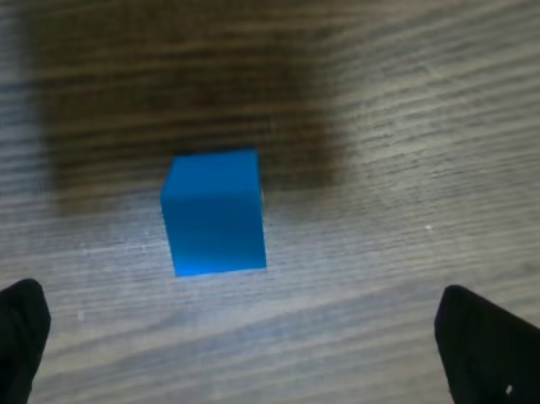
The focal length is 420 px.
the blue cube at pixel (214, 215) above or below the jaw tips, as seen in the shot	Above
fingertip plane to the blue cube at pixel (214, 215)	17 millimetres
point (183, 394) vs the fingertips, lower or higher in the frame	Lower
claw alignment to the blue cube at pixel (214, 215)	Left 7 millimetres, up 14 millimetres
